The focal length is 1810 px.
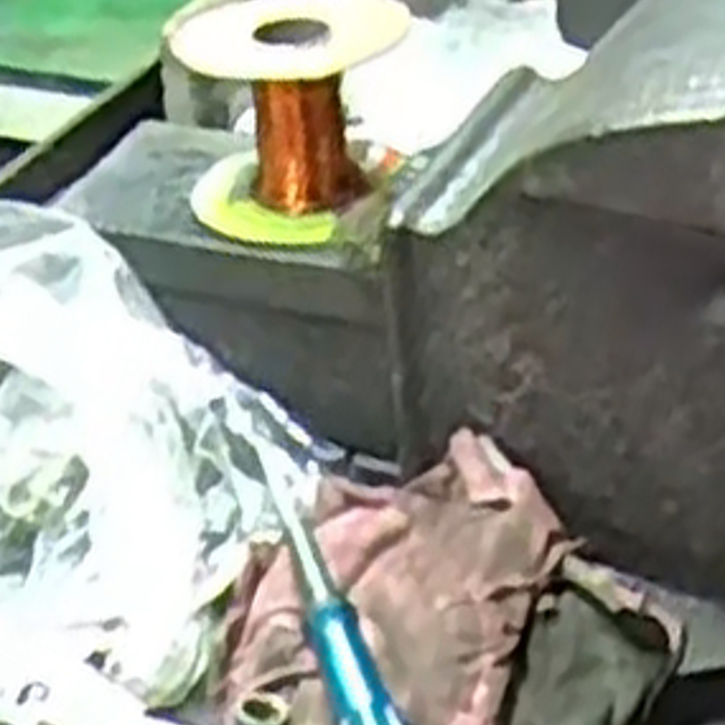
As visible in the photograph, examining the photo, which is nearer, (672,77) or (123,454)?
(672,77)

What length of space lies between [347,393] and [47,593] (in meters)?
0.155

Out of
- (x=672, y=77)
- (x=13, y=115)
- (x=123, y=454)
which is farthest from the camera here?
(x=13, y=115)

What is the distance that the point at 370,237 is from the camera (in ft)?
2.339

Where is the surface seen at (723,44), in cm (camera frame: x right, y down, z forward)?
(12.7, -11.2, 63.8)

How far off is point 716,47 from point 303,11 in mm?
193

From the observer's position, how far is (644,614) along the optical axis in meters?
0.705

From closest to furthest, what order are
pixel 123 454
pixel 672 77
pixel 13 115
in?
pixel 672 77, pixel 123 454, pixel 13 115

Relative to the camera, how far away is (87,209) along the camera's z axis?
79.2 cm

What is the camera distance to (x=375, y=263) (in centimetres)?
71.5

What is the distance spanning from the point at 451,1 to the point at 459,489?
62.2cm

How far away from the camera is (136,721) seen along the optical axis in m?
0.700

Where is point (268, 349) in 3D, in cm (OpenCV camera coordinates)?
(-4.1, -0.6, 77.9)

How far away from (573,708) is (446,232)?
0.605ft

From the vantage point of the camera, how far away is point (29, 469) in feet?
2.649

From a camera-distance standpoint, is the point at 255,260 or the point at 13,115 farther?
the point at 13,115

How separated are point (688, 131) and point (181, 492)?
10.46 inches

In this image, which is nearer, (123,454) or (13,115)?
(123,454)

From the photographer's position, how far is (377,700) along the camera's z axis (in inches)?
26.77

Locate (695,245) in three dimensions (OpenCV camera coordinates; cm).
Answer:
(11.4, -4.0, 62.3)

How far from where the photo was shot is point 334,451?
757 mm

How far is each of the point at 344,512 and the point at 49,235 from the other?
18.1cm

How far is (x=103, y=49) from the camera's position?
1.430 meters
